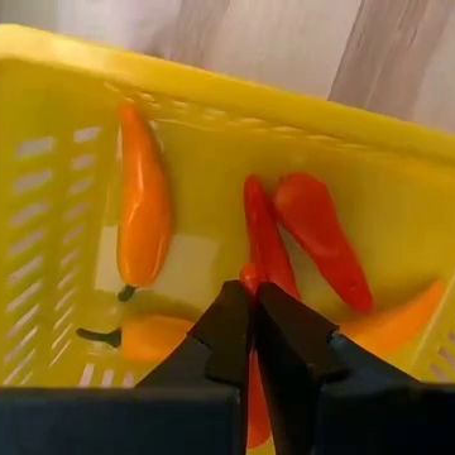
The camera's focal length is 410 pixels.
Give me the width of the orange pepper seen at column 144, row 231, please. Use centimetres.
~1.3 cm
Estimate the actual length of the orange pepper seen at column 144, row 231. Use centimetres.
~4.9 cm
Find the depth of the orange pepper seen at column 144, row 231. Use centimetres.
~11.9 cm
